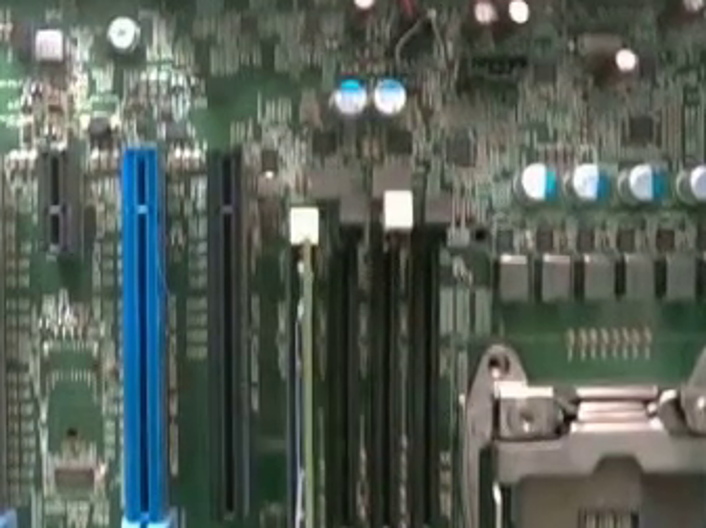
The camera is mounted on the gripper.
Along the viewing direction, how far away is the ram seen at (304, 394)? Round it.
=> 0.20 meters
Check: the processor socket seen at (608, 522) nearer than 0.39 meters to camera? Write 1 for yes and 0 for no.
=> 1
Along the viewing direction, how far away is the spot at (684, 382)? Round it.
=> 0.21 meters
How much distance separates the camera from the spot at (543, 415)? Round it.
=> 0.20 meters
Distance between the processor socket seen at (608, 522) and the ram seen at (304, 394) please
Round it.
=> 0.08 meters
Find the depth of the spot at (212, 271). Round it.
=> 0.20 meters
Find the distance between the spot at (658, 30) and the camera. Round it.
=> 0.21 meters
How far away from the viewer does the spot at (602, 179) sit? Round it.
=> 0.21 meters
